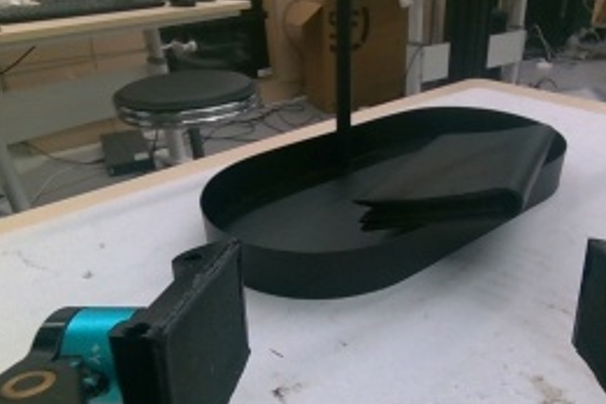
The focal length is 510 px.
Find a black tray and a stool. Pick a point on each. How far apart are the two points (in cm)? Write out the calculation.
Black tray: pixel (275, 203), depth: about 36.7 cm
Stool: pixel (184, 98), depth: about 104.3 cm
Difference across the image: about 43.5 cm
Depth difference = 104.3 - 36.7 = 67.6 cm
Total distance = sqrt(difference across the image^2 + depth difference^2) = sqrt(43.5^2 + 67.6^2) = 80.4 cm
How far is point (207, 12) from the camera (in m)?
1.421
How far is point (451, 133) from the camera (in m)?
0.471
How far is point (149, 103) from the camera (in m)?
1.025
